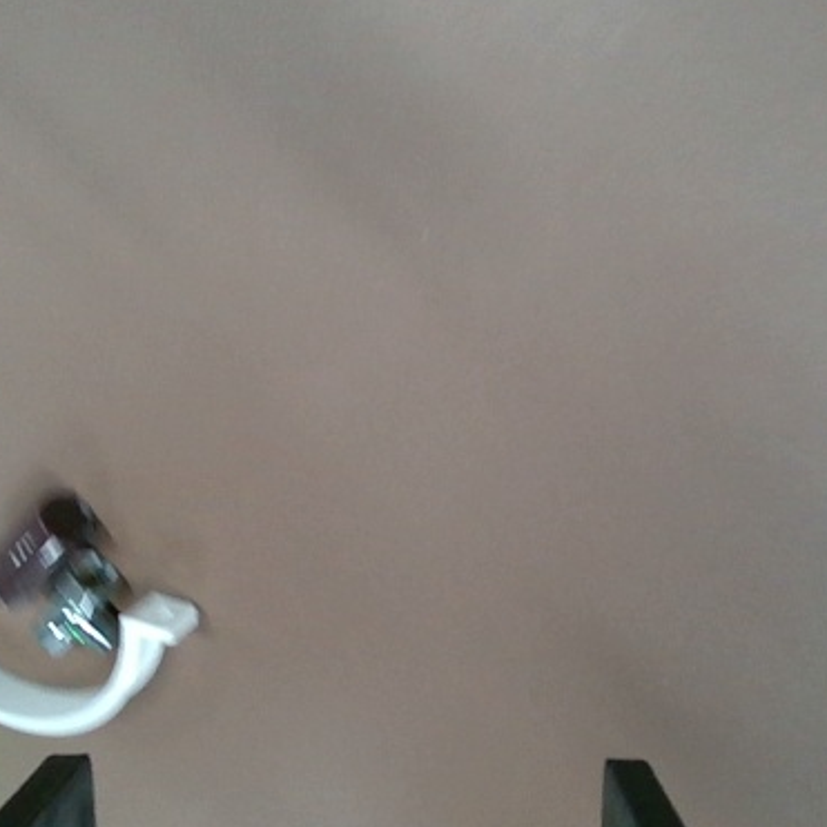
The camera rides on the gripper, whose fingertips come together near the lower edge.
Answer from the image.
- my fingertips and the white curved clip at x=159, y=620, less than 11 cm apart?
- nope
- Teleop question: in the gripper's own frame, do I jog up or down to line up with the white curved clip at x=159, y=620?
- down
